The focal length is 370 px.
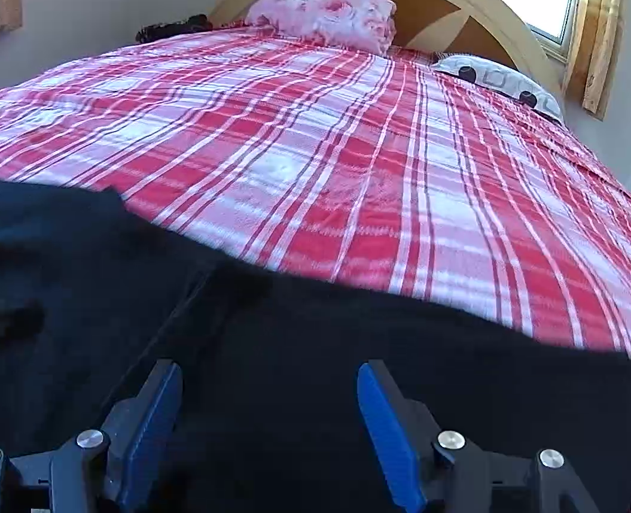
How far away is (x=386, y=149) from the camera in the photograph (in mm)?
419

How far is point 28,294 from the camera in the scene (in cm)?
15.2

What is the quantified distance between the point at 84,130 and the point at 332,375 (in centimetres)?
38.0

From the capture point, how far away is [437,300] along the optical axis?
0.205 meters

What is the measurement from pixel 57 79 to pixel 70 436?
685mm

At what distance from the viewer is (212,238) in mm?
235

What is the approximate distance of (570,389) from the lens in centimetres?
14.7

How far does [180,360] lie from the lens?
0.491ft

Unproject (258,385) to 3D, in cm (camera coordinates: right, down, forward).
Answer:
(-2.3, 5.5, 14.8)

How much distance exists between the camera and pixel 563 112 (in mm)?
1460

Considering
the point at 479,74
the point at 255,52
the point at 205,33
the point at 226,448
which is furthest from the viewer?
the point at 479,74

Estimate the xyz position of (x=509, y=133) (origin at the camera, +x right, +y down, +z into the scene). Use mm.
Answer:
(433, -267, 697)

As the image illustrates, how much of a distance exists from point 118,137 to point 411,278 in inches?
12.59

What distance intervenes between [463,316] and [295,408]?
0.318ft

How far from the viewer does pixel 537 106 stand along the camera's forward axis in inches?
46.85

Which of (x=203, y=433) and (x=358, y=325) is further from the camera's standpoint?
(x=358, y=325)

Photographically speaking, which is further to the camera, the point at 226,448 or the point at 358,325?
the point at 358,325

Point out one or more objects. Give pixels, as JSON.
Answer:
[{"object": "pants", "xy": [415, 391]}]
